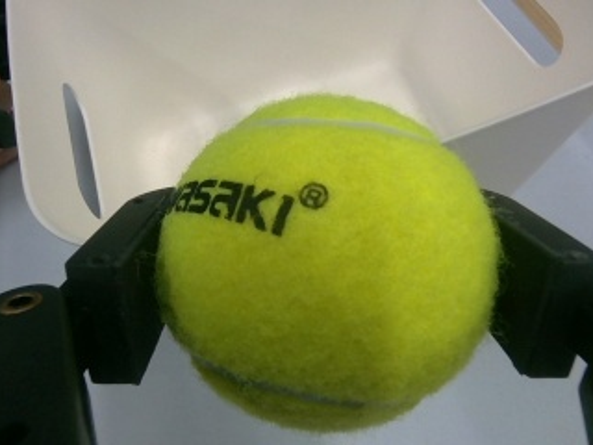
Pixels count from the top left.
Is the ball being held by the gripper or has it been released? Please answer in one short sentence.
The ball is being held between the gripper's jaws.
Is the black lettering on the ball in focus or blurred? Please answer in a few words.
In focus
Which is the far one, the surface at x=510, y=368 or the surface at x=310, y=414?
I'd go with the surface at x=510, y=368.
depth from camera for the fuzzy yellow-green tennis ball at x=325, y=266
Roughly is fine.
Roughly 7 centimetres.
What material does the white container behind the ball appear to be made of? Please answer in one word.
Plastic
